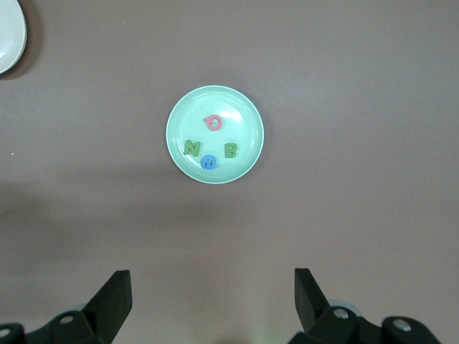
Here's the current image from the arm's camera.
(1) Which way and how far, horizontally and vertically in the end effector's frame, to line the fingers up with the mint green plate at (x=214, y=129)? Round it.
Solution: left: 2 centimetres and up: 10 centimetres
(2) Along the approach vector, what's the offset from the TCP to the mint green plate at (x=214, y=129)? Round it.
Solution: 43 centimetres
